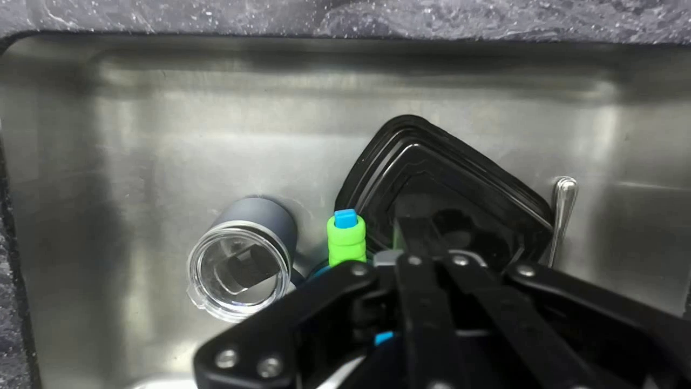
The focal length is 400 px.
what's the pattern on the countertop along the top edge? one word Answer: speckled
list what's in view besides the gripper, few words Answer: sink, tumbler, black container, utensil handle, green item with blue tip, countertop
So how far is the black container located at x=448, y=173 from the spoon located at x=564, y=200? Answer in cm. Answer: Approximately 14.0 centimeters.
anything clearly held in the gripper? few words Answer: can't tell, gripper blocks the view
